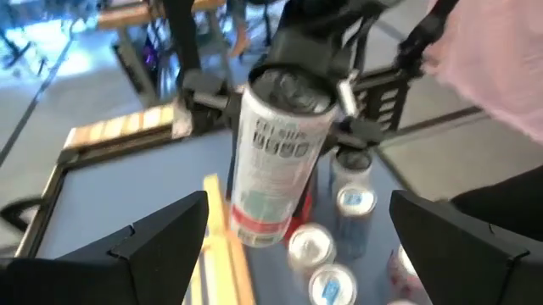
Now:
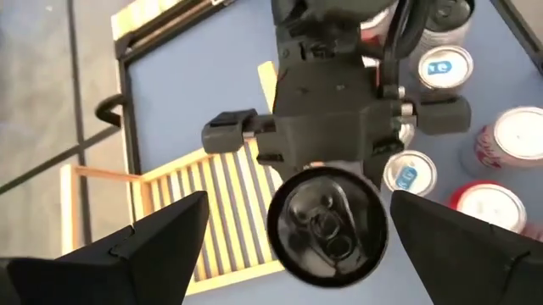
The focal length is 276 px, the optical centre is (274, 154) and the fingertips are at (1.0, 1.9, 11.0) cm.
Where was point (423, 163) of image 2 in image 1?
[346, 278]
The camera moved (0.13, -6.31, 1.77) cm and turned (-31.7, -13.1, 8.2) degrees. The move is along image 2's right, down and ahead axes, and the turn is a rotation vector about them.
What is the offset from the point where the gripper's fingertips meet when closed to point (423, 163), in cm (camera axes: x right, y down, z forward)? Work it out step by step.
In image 1: (346, 278)
Lens distortion: small
With the camera's turn undone = (346, 278) rotated by (31.7, 13.1, -8.2) degrees = (418, 105)
Disparity in y = 105 - 163 = -58 px
Pixels from centre = 105 - 154 = -49 px
Depth = (focal length · move down - pixels from centre · move ahead) / disparity = (276 · (-6.31) - (-49) · 1.77) / (-58) = (-1741.56 - (-86.73)) / (-58) = -1654.83 / (-58) = 28.5 cm
Right of the camera ≈ 15.7 cm
Down from the camera ≈ 1.0 cm
Offset = (right, down, depth) - fingertips = (15.7, 1.0, 28.5) - (1.0, 1.9, 11.0) = (14.7, -0.9, 17.5) cm
Is that point where the fingertips would close? no
